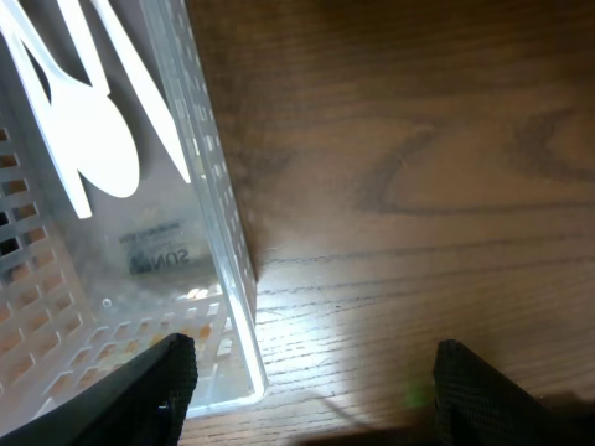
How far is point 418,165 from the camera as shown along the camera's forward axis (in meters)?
0.23

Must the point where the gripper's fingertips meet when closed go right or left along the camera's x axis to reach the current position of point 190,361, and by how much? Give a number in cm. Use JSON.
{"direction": "left", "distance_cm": 2.8}

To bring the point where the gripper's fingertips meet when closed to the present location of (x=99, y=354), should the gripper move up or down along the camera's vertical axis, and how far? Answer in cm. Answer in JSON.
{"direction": "down", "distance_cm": 3.7}

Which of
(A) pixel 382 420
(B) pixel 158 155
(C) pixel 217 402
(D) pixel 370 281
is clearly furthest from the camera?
(A) pixel 382 420

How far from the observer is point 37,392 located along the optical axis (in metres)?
0.20

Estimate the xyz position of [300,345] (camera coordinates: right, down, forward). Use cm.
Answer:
(0.2, 7.7, 25.6)

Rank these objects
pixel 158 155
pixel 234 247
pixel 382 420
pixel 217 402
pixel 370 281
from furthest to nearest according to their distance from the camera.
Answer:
pixel 382 420 → pixel 370 281 → pixel 158 155 → pixel 234 247 → pixel 217 402

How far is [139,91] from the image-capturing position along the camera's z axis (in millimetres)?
215

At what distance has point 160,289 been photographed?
24.4 cm

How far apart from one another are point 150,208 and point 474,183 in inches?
7.37

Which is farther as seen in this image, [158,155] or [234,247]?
[158,155]

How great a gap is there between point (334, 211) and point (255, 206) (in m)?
0.04

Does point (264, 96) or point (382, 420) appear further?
point (382, 420)

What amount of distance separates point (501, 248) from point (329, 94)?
0.14m

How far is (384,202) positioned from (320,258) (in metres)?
0.05

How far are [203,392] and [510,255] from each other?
0.626 feet

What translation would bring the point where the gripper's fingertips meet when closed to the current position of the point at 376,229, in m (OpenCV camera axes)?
(0.043, -0.030, 0.142)

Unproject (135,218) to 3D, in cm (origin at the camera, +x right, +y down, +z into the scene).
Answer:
(-9.3, -0.3, 23.4)

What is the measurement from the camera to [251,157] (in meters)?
0.23

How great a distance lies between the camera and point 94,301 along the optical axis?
0.808 ft

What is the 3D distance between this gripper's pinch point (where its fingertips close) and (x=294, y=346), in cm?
16.7

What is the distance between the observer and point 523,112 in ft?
0.72

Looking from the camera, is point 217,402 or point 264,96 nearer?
point 217,402

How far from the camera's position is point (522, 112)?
221 millimetres

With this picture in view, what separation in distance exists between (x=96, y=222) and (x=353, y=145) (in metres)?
0.15

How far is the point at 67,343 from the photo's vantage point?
0.23 meters

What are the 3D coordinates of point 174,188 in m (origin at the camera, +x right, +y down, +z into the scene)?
(-0.069, -0.019, 0.229)
